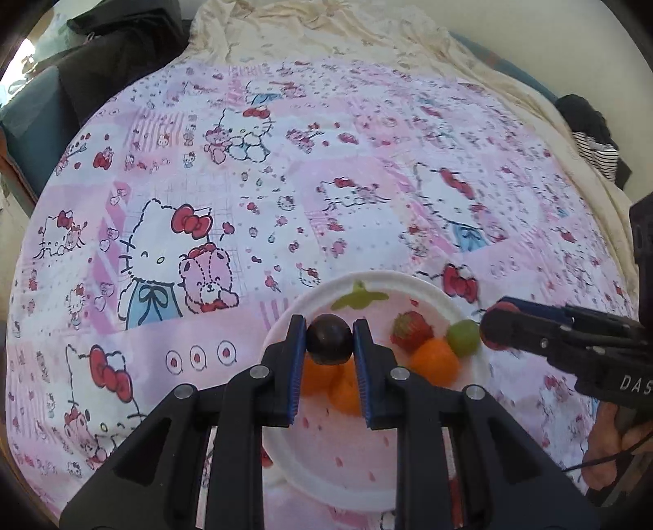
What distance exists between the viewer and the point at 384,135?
0.329m

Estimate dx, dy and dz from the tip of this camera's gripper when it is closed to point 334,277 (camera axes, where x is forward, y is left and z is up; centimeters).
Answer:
(6.8, -0.6, 2.3)

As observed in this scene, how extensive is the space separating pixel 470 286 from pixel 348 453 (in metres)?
0.192

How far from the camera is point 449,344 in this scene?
182 millimetres

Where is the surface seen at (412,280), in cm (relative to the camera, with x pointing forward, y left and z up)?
(21.2, -7.4, -1.6)

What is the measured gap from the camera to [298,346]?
9.4 cm

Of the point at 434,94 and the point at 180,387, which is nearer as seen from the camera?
the point at 180,387

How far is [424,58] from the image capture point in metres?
0.715

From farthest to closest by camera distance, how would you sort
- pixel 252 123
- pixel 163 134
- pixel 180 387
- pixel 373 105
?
pixel 373 105
pixel 252 123
pixel 163 134
pixel 180 387

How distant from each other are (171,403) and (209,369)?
109 millimetres

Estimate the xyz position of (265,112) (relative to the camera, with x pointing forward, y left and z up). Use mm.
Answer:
(316, 92, 221)

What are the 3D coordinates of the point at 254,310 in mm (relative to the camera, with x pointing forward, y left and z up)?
(179, 55, -36)

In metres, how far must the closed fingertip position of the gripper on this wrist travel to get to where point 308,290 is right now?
0.072

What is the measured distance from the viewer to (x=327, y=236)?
0.749 ft

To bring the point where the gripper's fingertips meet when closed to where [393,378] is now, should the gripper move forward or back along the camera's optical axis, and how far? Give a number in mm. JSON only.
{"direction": "back", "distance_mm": 56}

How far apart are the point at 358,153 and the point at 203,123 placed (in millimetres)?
221

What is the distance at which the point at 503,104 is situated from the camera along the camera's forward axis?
56.3cm

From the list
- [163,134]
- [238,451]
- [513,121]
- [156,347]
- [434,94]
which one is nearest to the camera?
[238,451]

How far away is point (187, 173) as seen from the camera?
0.765 feet

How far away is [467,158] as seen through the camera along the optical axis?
13.49 inches

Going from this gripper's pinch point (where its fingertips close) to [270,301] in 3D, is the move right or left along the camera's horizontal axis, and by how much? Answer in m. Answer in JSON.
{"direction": "left", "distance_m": 0.043}

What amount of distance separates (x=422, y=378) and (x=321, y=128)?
0.333 meters

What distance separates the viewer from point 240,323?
0.172 m

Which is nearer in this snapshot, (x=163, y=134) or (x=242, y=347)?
(x=242, y=347)

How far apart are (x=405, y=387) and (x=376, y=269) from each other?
15.6 cm

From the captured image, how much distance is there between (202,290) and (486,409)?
7.31 inches

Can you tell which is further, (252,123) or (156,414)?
(252,123)
